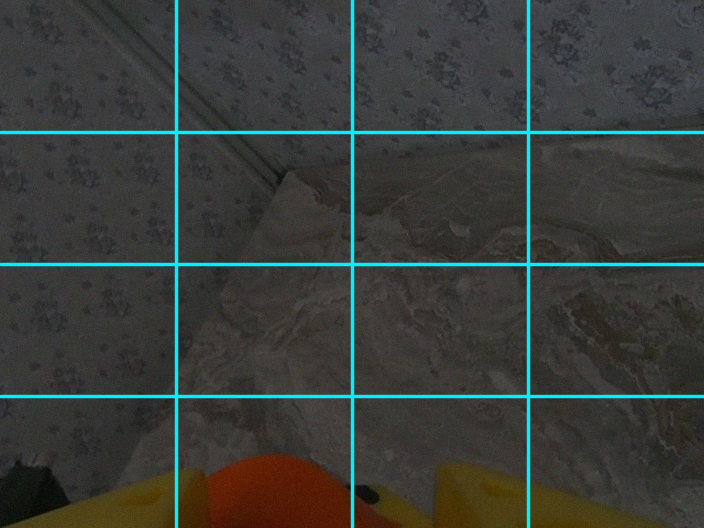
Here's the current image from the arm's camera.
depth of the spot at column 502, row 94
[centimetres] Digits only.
56.6
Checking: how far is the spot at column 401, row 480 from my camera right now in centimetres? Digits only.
45.1
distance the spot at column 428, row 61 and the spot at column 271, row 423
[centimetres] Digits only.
40.3
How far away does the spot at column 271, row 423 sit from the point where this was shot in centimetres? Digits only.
56.8
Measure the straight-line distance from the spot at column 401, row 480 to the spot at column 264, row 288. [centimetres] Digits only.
33.4
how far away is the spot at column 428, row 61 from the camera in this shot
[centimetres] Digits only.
56.7
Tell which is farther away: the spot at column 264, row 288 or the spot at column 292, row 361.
spot at column 264, row 288
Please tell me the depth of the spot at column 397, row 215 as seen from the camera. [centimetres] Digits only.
64.0
